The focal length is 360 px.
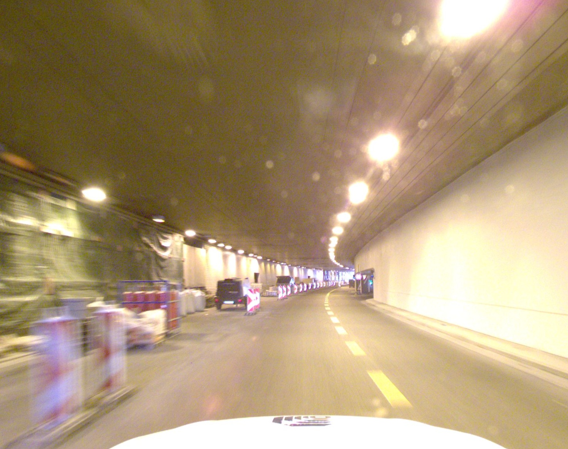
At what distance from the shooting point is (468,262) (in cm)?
969

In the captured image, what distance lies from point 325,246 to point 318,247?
61cm

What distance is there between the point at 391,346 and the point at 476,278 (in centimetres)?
325

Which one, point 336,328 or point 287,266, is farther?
point 287,266

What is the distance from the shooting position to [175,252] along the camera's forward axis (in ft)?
65.4

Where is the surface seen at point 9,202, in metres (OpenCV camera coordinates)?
(-6.75, -0.47, 9.31)

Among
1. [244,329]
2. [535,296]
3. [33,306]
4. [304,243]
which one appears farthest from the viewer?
[304,243]

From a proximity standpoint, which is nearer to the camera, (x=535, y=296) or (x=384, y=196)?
(x=535, y=296)

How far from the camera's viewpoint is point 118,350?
15.2 feet

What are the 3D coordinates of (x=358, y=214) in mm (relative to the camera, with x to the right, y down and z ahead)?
(3115, -381, 15025)

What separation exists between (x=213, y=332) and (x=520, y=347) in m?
8.08

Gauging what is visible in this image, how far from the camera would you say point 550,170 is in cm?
662

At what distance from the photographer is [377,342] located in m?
8.36

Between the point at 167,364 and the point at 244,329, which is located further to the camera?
the point at 244,329

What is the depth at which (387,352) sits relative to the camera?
23.2 feet

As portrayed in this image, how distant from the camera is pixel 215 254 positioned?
2769cm

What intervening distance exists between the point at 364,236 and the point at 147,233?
13.8m

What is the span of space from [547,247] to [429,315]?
673cm

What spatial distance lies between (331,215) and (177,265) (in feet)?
30.5

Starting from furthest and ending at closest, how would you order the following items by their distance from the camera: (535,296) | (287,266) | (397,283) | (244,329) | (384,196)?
(287,266) → (397,283) → (384,196) → (244,329) → (535,296)

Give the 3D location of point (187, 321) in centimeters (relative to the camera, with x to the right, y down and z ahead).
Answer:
(-376, 377, 1379)

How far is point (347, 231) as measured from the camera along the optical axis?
21.6 meters

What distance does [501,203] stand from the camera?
818 centimetres
